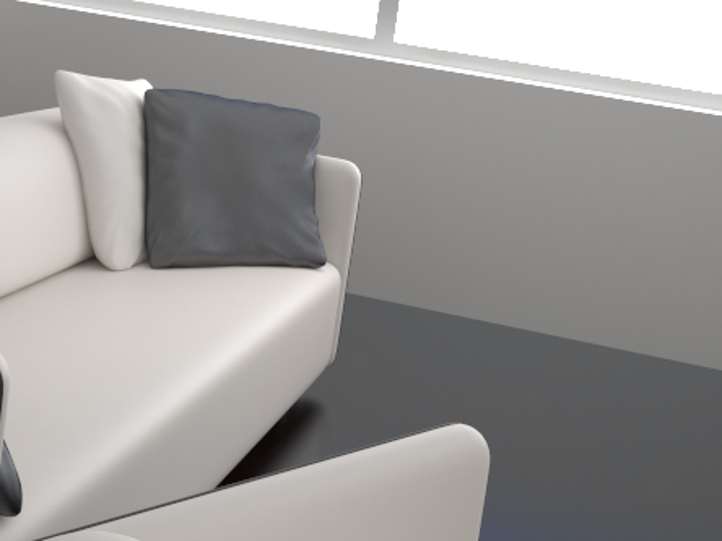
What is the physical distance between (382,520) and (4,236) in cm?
172

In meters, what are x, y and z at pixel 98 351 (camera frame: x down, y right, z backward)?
(0.16, -0.53, -2.93)

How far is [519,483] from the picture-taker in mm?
3679

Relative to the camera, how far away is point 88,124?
143 inches

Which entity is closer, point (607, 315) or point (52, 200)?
point (52, 200)

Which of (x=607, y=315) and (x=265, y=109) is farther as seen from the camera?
(x=607, y=315)

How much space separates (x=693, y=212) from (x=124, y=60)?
218 cm

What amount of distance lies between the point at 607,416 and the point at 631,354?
2.58ft

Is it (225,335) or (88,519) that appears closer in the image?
(88,519)

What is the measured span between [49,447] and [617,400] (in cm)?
249

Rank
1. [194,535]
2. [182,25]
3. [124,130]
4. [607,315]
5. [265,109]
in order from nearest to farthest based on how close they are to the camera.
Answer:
[194,535]
[124,130]
[265,109]
[607,315]
[182,25]

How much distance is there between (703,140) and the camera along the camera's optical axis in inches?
194

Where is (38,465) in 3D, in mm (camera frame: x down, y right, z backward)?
(300, -504, -2308)

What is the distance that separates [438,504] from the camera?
1.84 meters

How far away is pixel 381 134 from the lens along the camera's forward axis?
5.21 m

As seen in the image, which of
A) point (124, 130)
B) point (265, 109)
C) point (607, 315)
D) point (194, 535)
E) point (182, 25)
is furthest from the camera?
point (182, 25)

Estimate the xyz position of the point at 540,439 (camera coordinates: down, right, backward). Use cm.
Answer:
(45, 49, -403)

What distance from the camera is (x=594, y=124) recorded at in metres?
5.01

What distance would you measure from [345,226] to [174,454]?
55.1 inches

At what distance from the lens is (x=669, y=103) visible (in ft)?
16.7

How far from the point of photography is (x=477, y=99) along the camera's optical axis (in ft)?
16.7

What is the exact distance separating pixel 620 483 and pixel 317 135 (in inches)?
48.3

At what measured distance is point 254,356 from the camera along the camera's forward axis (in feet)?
10.6
